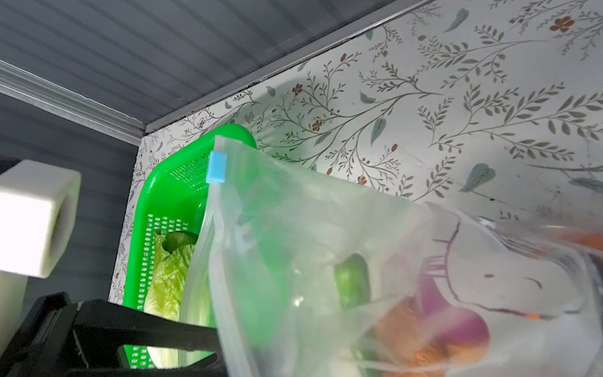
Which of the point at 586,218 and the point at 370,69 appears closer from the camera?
the point at 586,218

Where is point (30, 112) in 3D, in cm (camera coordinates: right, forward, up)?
(-58.3, 66.9, 15.3)

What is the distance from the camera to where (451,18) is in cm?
38.7

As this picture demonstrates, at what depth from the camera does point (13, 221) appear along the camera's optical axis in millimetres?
95

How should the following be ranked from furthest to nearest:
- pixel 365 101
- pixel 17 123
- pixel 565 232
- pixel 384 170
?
pixel 17 123, pixel 365 101, pixel 384 170, pixel 565 232

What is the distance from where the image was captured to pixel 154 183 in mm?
527

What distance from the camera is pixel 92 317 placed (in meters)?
0.15

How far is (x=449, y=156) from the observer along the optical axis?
1.162ft

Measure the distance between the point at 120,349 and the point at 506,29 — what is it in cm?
40.4

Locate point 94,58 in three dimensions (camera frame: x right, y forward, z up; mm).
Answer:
(-391, 597, 230)

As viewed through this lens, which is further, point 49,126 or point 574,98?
point 49,126

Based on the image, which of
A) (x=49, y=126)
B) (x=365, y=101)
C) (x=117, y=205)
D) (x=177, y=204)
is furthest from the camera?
(x=117, y=205)

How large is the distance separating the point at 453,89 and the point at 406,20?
0.11 meters

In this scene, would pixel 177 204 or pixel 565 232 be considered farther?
pixel 177 204

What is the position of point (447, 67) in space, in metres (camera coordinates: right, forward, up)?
(0.151, 0.376, 0.121)

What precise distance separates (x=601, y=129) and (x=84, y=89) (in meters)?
0.84

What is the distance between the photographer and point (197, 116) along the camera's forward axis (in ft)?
2.22

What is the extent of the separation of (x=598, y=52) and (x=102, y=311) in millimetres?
399

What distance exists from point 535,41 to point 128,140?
0.82 m

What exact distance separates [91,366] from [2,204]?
0.10 meters

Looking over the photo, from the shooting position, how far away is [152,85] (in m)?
0.68

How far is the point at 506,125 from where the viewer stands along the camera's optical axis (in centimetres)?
33.1

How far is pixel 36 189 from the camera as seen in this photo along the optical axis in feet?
0.33
